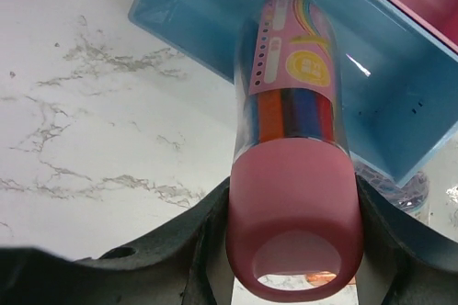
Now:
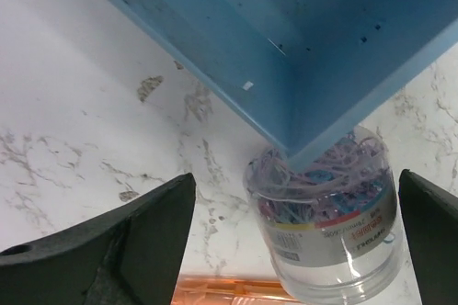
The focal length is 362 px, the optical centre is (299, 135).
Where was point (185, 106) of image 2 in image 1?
hidden
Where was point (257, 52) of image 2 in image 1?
[354, 125]
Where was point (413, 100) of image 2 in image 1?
hidden
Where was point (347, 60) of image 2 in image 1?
[407, 124]
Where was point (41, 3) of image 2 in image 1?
[220, 115]
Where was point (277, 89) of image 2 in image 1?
[373, 145]
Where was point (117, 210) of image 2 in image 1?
on the gripper
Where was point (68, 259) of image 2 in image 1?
on the gripper
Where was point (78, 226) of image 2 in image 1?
on the gripper
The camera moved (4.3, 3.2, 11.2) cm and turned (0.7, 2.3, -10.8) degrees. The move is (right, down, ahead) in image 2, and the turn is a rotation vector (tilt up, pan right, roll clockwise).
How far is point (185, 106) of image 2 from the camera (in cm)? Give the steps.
In image 1: hidden, so can't triangulate
Estimated depth: about 16.7 cm
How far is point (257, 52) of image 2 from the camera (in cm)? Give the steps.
In image 1: (354, 125)
Lens distortion: small
Without the rotation = (354, 125) rotated by (-0.7, -2.3, 10.8) degrees = (340, 139)
Parallax in y = 139 - 52 = 87 px
Pixels from centre = 139 - 135 = 4 px
Depth = (focal length * move down - pixels from centre * move ahead) / parallax = (362 * 3.2 - 4 * 11.2) / 87 = (1158.4 - 44.8) / 87 = 1113.6 / 87 = 12.8 cm
